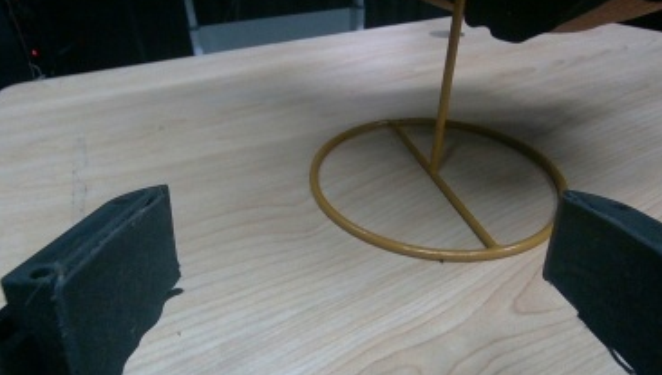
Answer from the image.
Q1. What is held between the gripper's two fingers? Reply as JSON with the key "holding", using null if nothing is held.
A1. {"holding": null}

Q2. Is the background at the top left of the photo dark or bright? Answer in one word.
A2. dark

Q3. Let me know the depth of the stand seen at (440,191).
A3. 24.7 cm.

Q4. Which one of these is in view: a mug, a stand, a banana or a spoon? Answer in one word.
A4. stand

